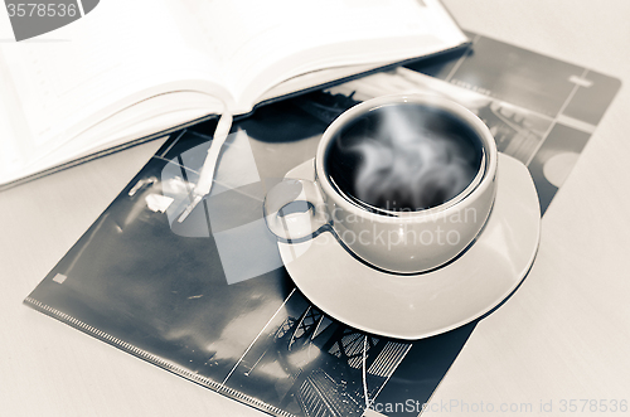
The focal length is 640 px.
how far away is the white coffee cup at (383, 223) from the cup rim at (418, 214)
(Unit: millimeters)
Answer:
Approximately 18 millimetres.
For my lab report, what is the width of the white coffee cup at (383, 223)? (Unit: millimeters)
Answer:
Approximately 93 millimetres.
Is the width of the cup handle at (295, 219) above 10 millimetres? True or false?
Answer:
True.
Give an estimate of the distance between the cup handle at (295, 219) and the white saucer at (425, 290). (Unit: millimeters)
Answer:
Approximately 82 millimetres.
With the gripper opened to 72 millimetres, will the white saucer at (425, 290) fit between the fingers? True or false?
Answer:
False.
How long is the cup rim at (418, 214) from one end to the other? (Unit: millimeters)
Answer:
Approximately 93 millimetres.
